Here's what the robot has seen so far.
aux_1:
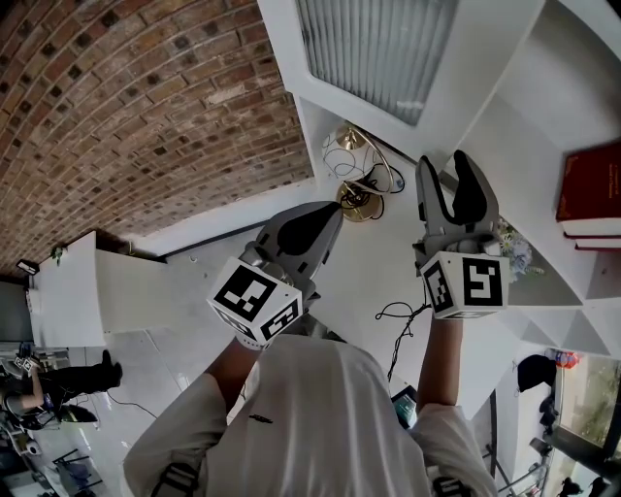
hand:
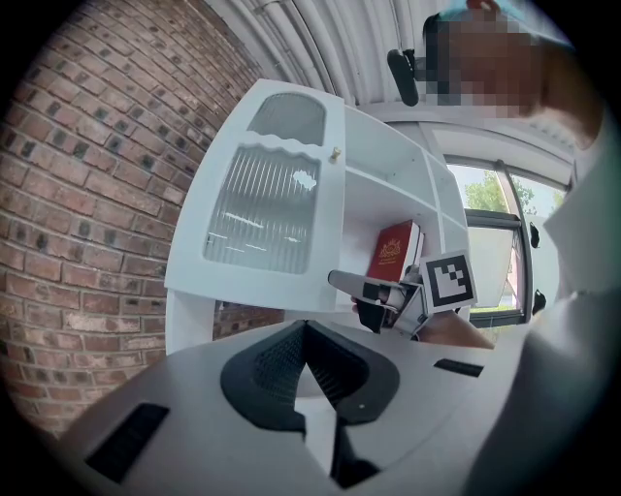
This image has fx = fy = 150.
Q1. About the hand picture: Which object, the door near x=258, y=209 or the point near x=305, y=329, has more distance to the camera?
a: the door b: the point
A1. a

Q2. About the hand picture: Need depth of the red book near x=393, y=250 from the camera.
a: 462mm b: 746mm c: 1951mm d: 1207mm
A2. a

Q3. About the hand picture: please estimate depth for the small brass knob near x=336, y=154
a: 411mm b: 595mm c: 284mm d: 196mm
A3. c

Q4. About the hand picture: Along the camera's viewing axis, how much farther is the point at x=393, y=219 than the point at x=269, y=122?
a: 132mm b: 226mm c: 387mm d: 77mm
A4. b

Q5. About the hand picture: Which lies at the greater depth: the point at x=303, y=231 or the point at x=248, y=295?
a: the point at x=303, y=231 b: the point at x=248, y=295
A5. a

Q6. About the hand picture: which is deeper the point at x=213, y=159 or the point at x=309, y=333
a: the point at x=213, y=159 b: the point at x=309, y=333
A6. a

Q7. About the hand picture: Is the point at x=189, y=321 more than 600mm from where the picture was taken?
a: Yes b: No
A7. b

